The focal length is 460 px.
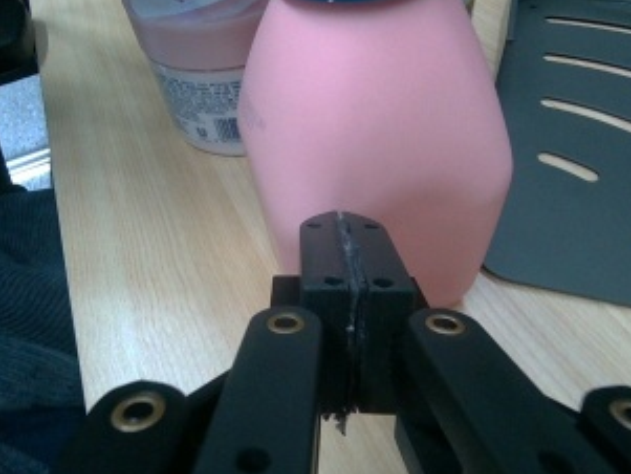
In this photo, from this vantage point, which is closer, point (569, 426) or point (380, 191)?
point (569, 426)

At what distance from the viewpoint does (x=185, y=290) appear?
183mm

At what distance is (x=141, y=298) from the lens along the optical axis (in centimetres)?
18.2

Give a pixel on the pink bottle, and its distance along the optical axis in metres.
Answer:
(384, 118), 0.096 metres

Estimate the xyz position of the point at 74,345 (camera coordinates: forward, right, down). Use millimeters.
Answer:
(208, -113, 51)

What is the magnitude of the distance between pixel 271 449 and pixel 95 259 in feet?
0.578

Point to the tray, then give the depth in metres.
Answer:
(627,139), 0.210 metres

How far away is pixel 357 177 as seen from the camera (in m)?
0.103

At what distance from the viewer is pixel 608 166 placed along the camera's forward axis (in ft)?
0.661

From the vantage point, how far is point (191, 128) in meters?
0.224

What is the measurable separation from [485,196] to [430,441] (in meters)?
0.067

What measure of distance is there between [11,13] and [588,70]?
0.382 meters

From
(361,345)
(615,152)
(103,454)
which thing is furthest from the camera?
(615,152)

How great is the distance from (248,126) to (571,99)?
185 millimetres

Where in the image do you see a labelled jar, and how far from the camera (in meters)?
(196, 68), 0.191 meters

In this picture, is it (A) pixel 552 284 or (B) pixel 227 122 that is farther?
(B) pixel 227 122

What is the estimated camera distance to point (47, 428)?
17.4 centimetres

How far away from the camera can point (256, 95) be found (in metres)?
0.111

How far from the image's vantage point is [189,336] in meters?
0.170

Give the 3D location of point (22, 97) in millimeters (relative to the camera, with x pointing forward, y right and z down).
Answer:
(1417, -952, -453)
